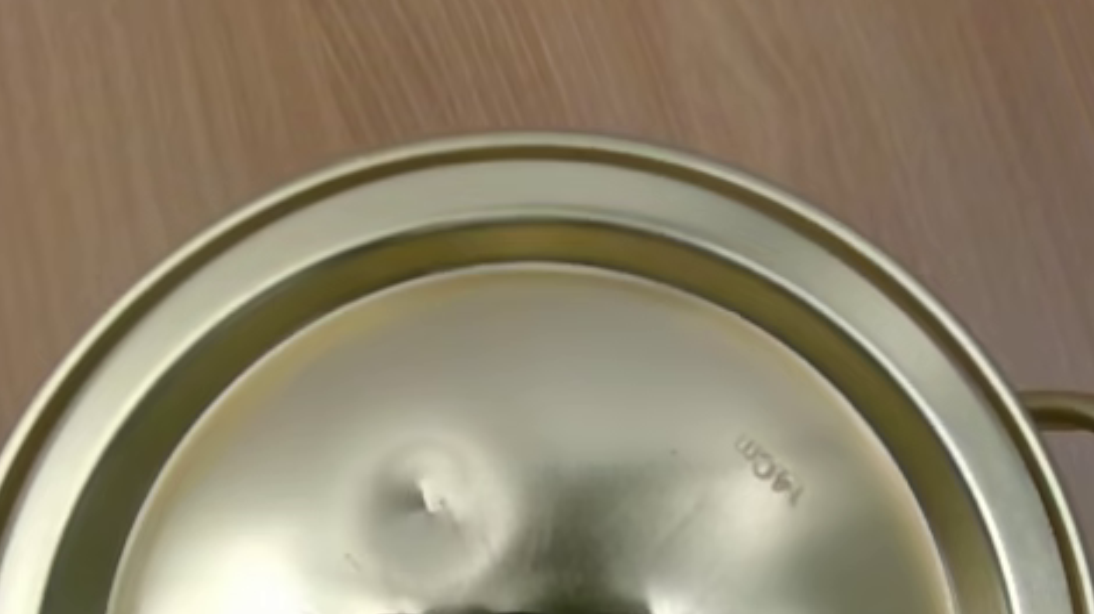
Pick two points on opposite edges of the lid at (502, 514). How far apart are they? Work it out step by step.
Real size ≈ 16.7 cm
Endpoints: (2, 459), (1083, 579)
Size in the image = √((1083 - 2)² + (579 - 459)²) = 1088 px
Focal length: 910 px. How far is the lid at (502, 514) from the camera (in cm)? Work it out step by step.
Depth = focal length · real size / size in the image = 910 · 16.7 / 1088 = 14.0 cm
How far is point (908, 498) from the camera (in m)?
0.15
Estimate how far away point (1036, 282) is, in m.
0.24
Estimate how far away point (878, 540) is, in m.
0.15
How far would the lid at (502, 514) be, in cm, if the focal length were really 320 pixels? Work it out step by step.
Depth = focal length · real size / size in the image = 320 · 16.7 / 1088 = 4.9 cm
